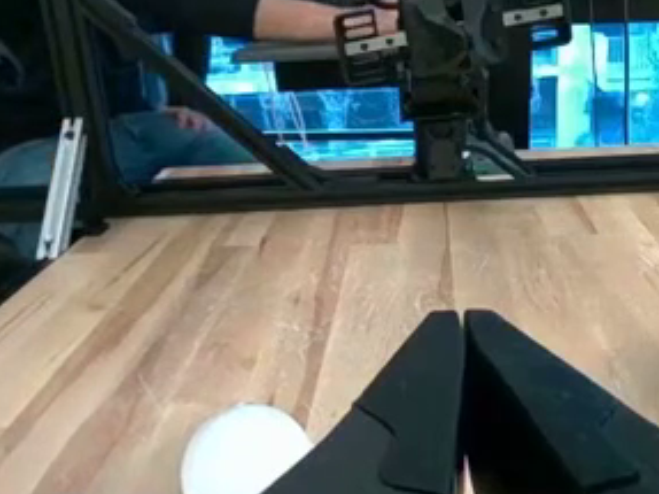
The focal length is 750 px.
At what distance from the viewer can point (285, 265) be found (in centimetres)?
65.2

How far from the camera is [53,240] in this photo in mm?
735

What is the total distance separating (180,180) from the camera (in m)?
0.880

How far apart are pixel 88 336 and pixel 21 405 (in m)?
0.086

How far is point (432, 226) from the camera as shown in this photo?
2.302 feet

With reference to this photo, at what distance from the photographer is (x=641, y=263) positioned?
58.0cm

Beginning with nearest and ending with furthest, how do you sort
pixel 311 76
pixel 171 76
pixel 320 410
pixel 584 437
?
pixel 584 437, pixel 320 410, pixel 171 76, pixel 311 76

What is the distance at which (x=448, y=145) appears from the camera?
750 millimetres

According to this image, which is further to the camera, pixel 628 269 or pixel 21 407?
pixel 628 269

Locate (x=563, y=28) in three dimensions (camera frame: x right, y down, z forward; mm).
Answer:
(189, -176, 578)

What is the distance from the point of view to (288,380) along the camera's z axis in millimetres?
475

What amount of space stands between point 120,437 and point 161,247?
305 millimetres

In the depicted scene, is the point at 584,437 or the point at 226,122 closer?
the point at 584,437

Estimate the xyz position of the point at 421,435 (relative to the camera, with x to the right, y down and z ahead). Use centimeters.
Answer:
(0.8, 1.7, 6.8)

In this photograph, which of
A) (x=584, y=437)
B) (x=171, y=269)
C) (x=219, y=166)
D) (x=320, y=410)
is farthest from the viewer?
(x=219, y=166)

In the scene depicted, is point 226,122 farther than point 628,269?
Yes

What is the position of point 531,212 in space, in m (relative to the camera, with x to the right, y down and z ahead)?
(0.200, -0.034, 0.717)

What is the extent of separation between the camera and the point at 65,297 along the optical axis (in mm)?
631

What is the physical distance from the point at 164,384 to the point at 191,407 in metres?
0.037

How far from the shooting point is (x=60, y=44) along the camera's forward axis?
755 millimetres

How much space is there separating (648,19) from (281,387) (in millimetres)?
873

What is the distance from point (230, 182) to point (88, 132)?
0.159 metres

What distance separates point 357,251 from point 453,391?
587 mm
